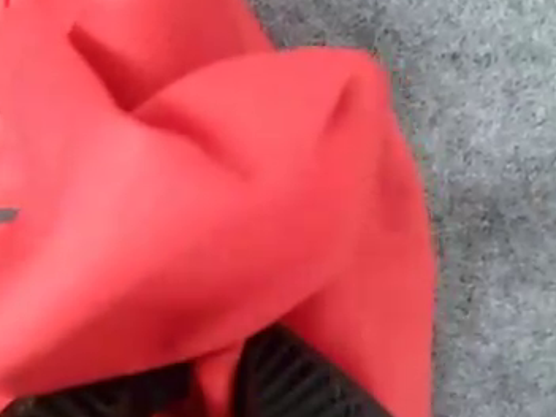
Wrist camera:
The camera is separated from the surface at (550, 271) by 0.150 metres.
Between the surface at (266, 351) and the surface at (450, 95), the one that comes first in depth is the surface at (266, 351).
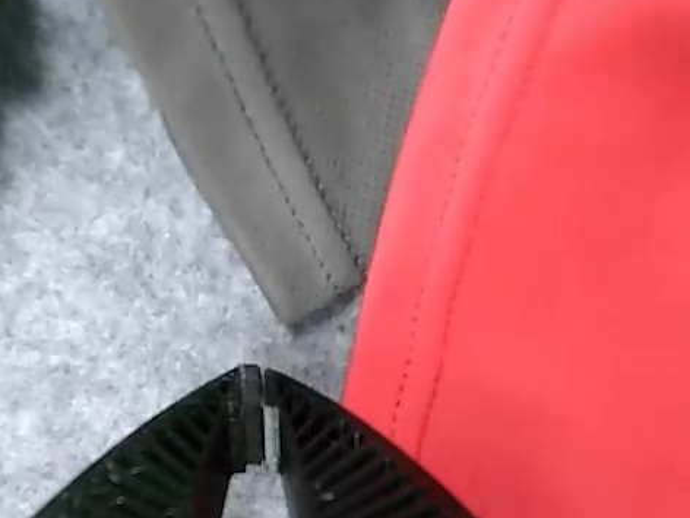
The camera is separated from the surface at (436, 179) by 0.119 metres.
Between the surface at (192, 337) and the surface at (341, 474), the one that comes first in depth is the surface at (341, 474).
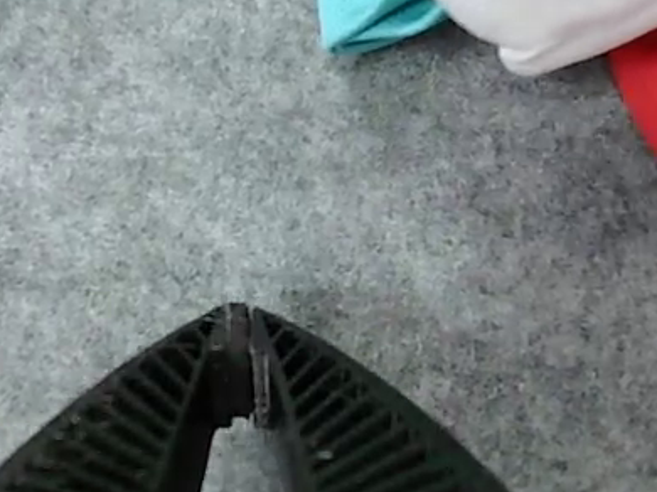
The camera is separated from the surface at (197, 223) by 0.143 metres.
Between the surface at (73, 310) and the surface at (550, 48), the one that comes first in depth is the surface at (550, 48).
